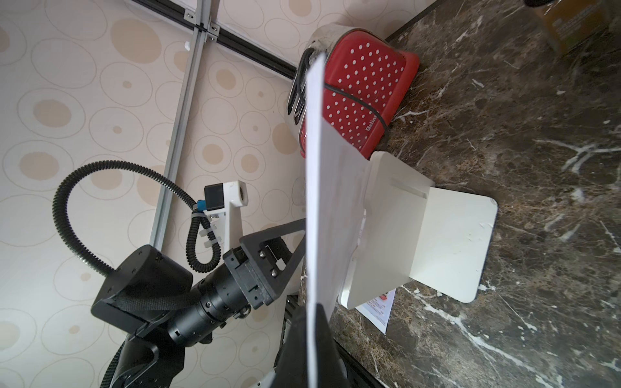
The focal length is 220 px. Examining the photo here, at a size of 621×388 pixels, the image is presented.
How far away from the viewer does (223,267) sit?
0.26 meters

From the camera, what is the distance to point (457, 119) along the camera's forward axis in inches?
14.57

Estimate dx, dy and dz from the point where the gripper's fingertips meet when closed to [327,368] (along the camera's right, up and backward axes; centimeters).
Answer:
(0.4, 0.4, 3.4)

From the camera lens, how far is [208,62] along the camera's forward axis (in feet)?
2.12

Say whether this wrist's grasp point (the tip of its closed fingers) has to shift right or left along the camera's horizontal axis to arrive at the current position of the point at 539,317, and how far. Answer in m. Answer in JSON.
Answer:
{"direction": "right", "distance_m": 0.269}

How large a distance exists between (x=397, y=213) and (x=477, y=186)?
153 mm

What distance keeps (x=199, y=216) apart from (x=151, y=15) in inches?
24.70

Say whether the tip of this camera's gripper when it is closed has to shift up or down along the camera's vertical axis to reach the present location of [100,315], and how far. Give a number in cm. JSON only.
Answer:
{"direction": "down", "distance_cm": 5.7}

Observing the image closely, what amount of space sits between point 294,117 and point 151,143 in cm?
40.0

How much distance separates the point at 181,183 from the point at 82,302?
0.33 m

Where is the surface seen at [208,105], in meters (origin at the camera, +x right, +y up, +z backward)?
(-0.300, 0.244, -0.648)

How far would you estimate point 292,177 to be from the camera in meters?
0.79

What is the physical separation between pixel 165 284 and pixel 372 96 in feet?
1.46

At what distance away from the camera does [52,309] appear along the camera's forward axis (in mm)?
484

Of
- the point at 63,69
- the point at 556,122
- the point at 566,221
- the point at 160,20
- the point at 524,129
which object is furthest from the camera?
the point at 160,20

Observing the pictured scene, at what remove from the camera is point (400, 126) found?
1.543ft

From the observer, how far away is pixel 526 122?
29.2 cm

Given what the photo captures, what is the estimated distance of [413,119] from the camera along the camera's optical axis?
44.6 centimetres

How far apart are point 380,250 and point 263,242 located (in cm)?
14.2

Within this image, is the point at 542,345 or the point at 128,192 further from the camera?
the point at 128,192

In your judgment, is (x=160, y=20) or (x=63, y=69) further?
(x=160, y=20)

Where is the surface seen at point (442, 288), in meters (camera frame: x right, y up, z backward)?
(0.204, -0.137, -0.333)

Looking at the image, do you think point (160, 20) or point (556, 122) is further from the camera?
point (160, 20)

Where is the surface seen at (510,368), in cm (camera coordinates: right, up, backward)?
(24.8, -20.2, -26.7)

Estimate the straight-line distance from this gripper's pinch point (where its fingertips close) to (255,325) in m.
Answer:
0.74

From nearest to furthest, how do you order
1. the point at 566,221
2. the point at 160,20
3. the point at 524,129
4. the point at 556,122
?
the point at 566,221
the point at 556,122
the point at 524,129
the point at 160,20

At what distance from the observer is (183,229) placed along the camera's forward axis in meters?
0.61
